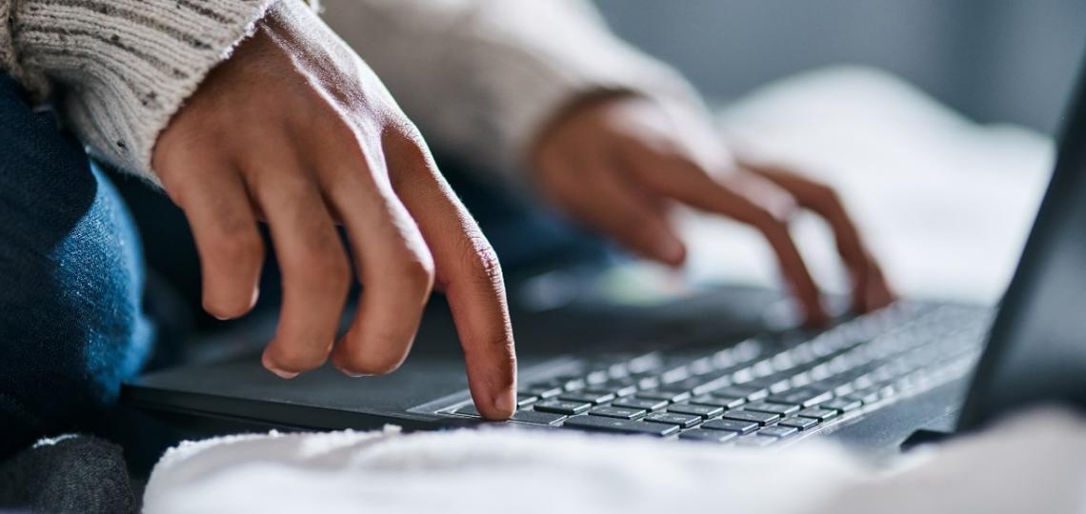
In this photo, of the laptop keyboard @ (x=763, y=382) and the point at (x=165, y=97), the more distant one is the laptop keyboard @ (x=763, y=382).
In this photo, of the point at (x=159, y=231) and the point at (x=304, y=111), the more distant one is the point at (x=159, y=231).
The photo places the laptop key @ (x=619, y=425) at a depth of 441 millimeters.
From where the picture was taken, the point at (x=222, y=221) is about 393 millimeters away.
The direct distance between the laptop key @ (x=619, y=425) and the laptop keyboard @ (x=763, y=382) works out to 92 millimeters.
